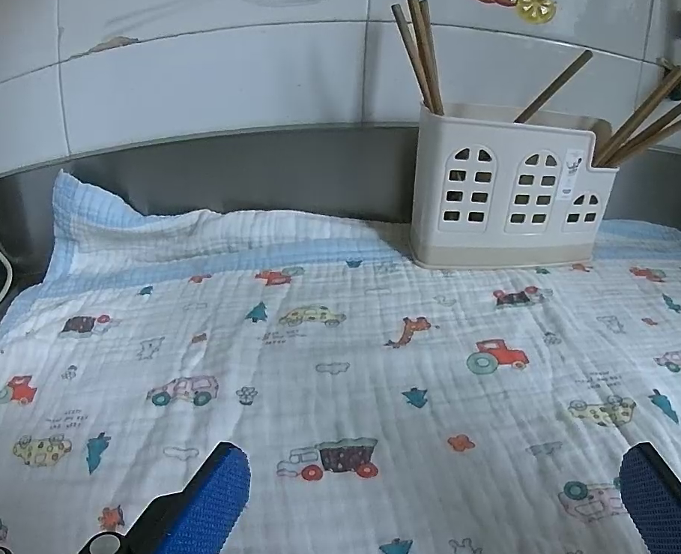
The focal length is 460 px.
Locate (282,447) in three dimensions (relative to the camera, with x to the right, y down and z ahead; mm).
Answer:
(-36, 96, 250)

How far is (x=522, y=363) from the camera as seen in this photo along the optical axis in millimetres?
300

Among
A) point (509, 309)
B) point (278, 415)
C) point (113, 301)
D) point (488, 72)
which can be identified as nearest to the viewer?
point (278, 415)

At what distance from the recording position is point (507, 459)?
0.231 meters

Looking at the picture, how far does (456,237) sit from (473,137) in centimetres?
9.4

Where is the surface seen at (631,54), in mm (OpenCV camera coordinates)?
(326, -277, 421)

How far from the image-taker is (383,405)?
0.275 metres

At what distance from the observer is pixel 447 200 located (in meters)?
0.385

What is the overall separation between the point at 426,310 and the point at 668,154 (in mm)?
399

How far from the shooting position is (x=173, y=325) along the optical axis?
1.166 feet

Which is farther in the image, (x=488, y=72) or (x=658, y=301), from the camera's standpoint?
(x=488, y=72)

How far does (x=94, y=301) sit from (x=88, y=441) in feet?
0.576

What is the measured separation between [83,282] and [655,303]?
564 millimetres

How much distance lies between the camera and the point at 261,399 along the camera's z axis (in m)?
0.283

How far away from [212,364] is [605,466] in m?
0.265

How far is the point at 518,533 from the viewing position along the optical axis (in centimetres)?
19.1

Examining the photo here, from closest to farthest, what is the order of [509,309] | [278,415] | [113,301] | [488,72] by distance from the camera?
[278,415] → [509,309] → [113,301] → [488,72]

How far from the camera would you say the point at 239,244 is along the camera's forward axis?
443mm

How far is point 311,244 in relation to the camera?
1.466 ft

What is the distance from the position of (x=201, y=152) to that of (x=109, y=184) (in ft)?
0.365

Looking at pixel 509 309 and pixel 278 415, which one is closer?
pixel 278 415

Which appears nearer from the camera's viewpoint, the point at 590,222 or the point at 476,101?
the point at 590,222

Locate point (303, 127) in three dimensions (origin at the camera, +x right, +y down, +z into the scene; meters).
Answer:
(-0.041, -0.148, 0.446)
